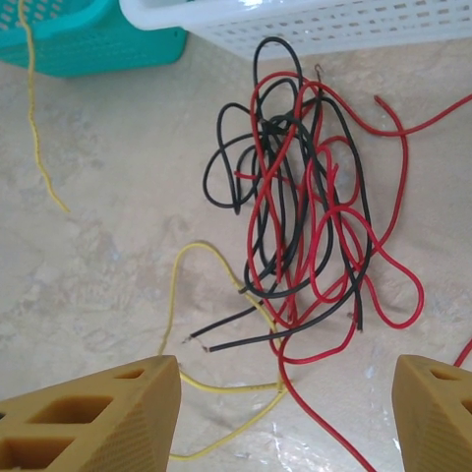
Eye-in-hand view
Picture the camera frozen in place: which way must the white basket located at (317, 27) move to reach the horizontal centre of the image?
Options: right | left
left
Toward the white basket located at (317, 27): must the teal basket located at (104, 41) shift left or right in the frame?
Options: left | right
right
